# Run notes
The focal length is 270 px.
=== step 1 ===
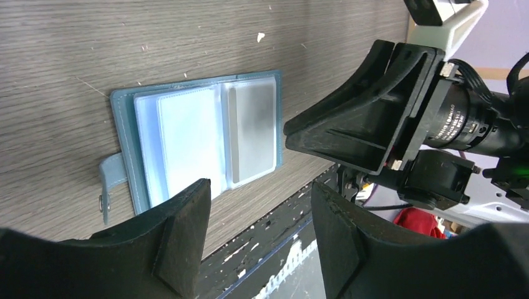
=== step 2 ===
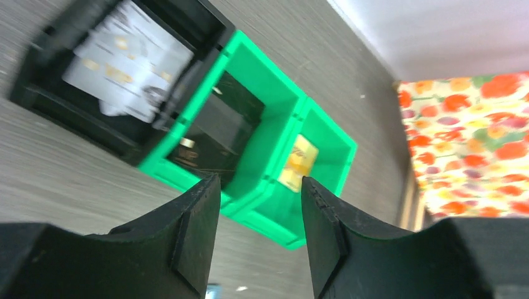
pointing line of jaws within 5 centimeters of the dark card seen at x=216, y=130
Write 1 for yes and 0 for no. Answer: 0
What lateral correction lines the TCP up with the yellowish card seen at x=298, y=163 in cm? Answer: I'd say 5.6 centimeters to the right.
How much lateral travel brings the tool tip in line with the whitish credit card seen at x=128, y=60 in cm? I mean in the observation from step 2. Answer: Roughly 14.5 centimeters to the left for the whitish credit card seen at x=128, y=60.
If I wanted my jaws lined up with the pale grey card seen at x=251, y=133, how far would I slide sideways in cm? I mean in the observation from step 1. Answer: 0.9 centimeters to the left, approximately.
